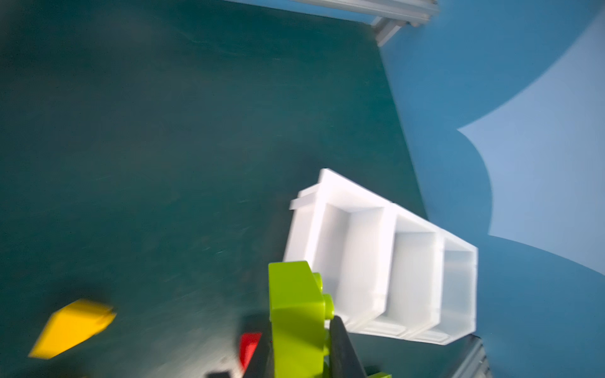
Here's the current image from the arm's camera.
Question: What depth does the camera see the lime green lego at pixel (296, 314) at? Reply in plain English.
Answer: I'd estimate 7.7 centimeters.

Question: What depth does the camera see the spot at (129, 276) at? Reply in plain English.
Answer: I'd estimate 22.1 centimeters.

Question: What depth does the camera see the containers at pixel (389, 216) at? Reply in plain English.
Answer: I'd estimate 29.6 centimeters.

